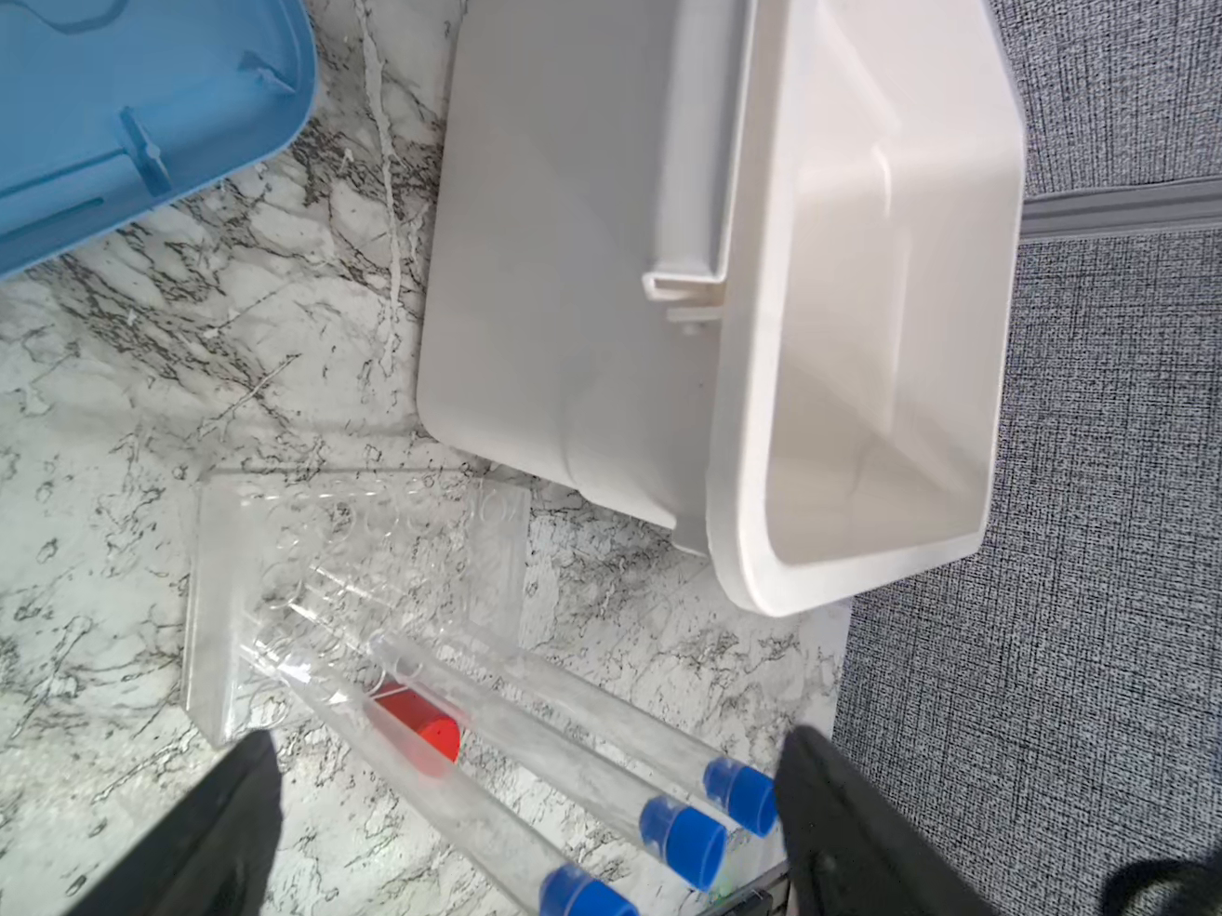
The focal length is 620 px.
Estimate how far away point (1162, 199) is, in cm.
68.0
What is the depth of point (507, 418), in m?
0.225
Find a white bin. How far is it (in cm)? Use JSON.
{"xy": [733, 187], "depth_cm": 12.8}
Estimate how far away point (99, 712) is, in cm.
20.4
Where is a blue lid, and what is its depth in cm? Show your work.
Position in the image: (584, 911)
Edge pixels: (539, 907), (634, 907)
Size in pixels = 634 - 539 = 95 px
Physical size ≈ 2.1 cm
Distance from the camera = focal length · physical size / size in pixels = 620 · 2.1 / 95 = 13.7 cm
